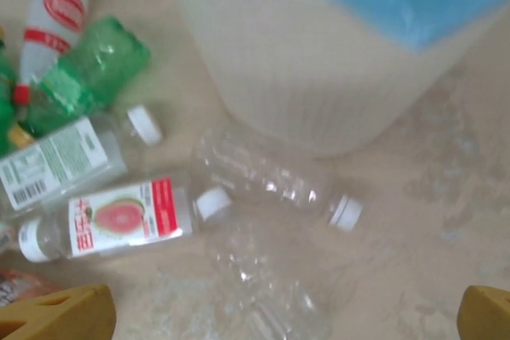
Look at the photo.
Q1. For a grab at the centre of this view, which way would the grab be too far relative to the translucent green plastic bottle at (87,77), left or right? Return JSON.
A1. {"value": "right"}

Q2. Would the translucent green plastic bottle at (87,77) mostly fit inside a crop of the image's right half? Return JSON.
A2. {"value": "no"}

